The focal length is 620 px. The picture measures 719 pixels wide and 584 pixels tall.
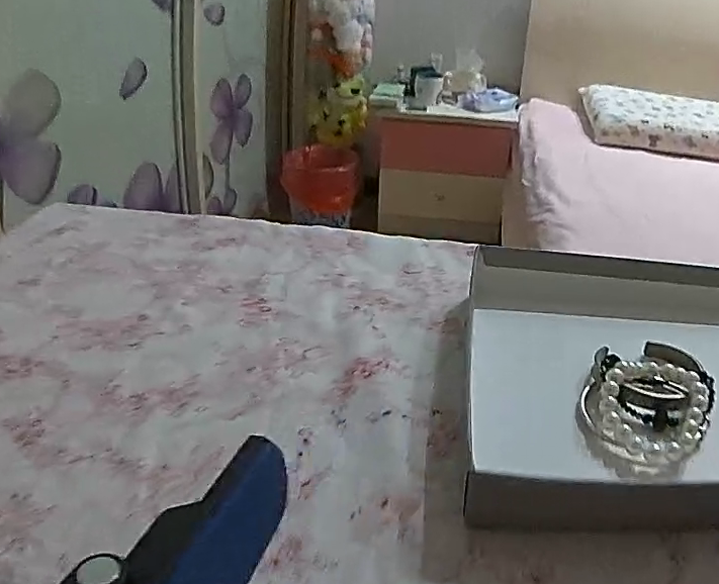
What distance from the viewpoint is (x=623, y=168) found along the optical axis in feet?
5.250

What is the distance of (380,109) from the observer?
202.9cm

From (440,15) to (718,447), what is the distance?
2154 millimetres

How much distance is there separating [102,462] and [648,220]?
4.310 ft

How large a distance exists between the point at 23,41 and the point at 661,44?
6.638 ft

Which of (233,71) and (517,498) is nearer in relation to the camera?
(517,498)

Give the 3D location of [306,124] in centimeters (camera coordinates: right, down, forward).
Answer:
(-21.3, -61.5, 228.1)

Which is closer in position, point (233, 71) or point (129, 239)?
point (129, 239)

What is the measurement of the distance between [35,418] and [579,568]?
0.931ft

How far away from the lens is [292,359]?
0.360m

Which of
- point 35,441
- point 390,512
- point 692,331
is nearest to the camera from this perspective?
point 390,512

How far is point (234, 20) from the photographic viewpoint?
5.745 ft

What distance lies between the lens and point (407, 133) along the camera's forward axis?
80.35 inches

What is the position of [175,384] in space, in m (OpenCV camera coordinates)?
(-0.105, 0.051, 0.339)

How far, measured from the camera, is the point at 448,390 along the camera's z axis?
0.335 m

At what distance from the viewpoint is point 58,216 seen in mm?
542

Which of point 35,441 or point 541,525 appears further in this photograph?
point 35,441

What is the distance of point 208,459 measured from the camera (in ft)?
0.952

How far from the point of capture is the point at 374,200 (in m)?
2.264

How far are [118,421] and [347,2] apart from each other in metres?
1.974

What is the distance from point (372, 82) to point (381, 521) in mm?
2216

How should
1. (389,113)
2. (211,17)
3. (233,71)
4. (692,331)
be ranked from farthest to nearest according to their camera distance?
(389,113) → (233,71) → (211,17) → (692,331)

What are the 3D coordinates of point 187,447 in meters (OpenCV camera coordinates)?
(-0.088, 0.075, 0.296)
